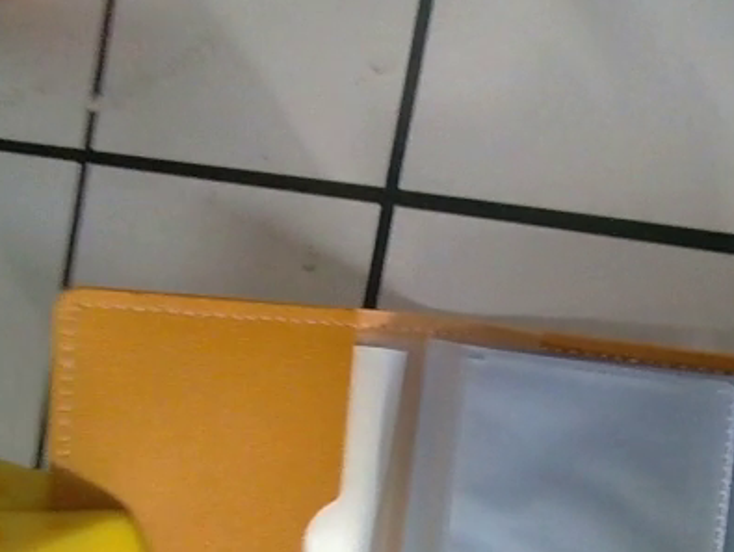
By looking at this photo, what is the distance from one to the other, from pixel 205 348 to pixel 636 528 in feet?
0.30

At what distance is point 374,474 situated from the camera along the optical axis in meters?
0.15

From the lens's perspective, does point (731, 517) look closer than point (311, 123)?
Yes

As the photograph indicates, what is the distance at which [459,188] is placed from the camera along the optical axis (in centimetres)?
16.1

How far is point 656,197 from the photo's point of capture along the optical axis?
0.458 ft

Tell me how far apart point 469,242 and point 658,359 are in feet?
0.16

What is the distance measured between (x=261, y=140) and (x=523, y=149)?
6.8cm

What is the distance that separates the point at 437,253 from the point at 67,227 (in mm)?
117

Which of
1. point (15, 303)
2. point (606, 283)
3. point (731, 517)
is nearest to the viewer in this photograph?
point (731, 517)

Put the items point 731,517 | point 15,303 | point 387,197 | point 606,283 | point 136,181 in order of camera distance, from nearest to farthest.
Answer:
point 731,517 < point 606,283 < point 387,197 < point 136,181 < point 15,303

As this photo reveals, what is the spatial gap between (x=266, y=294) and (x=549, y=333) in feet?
0.24

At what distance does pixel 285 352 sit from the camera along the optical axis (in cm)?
15.2

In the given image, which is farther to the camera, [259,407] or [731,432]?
[259,407]

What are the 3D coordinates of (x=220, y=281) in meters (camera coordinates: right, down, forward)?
(-0.037, 0.002, 0.192)

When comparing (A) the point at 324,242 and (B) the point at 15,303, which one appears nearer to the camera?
(A) the point at 324,242

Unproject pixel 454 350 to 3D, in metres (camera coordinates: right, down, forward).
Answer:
(0.018, 0.015, 0.150)

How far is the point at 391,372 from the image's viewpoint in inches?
6.14

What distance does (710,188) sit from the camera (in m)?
0.14

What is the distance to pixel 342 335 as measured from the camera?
0.15 m

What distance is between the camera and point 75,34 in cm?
22.6

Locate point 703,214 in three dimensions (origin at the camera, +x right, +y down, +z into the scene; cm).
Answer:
(6.4, -1.2, 13.5)

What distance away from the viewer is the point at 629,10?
14.6 cm

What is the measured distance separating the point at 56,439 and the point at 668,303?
12.1 centimetres
